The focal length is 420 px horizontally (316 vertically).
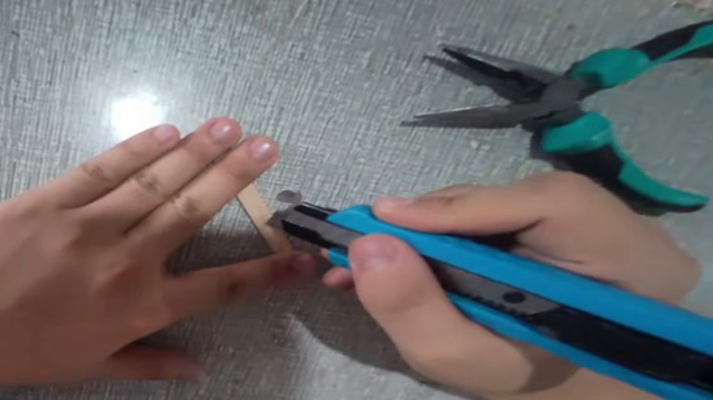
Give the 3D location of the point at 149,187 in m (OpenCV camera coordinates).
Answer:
(-0.073, -0.012, 0.158)

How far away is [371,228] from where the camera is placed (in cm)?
17.1

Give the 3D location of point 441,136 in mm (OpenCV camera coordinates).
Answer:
(32, -34, 241)

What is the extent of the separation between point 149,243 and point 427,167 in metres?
0.140

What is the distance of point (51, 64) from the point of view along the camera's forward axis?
0.510ft

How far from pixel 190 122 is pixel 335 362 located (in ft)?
0.565

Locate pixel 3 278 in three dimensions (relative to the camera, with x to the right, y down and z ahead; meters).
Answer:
(-0.104, 0.027, 0.103)

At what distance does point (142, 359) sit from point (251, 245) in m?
0.087

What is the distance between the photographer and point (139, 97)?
0.565ft

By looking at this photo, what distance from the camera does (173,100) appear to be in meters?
0.180

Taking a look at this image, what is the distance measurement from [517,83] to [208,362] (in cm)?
20.8

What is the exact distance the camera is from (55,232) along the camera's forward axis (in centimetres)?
12.0

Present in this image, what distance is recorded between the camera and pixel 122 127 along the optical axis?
0.169 metres

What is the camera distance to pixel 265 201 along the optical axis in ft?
0.659

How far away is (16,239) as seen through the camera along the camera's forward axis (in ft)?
0.367

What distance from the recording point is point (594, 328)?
153 mm

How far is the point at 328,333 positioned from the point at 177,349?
79 mm

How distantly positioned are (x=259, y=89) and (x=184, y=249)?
92 millimetres
